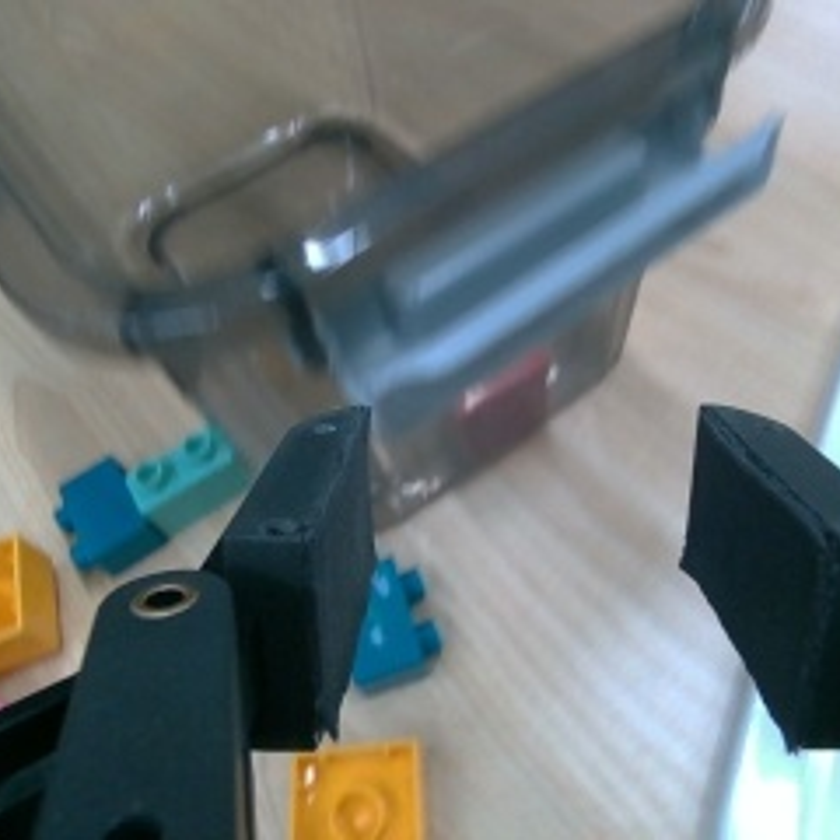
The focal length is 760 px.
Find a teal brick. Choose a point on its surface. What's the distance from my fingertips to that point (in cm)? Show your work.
Where the fingertips would meet: pixel (530, 464), depth ≈ 11.2 cm
Teal brick: pixel (190, 481), depth ≈ 22.8 cm
Forward = object depth − fingertip depth = 22.8 − 11.2 = 11.6 cm
Right of the fingertips ≈ -9.3 cm
Down from the fingertips ≈ 1.2 cm
Total distance = √(forward² + right² + down²) = √(11.6² + (-9.3)² + 1.2²) = 14.9 cm
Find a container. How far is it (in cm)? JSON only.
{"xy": [166, 190], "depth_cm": 33.3}
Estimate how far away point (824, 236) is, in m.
0.28
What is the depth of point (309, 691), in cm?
7.3
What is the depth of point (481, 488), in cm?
23.7
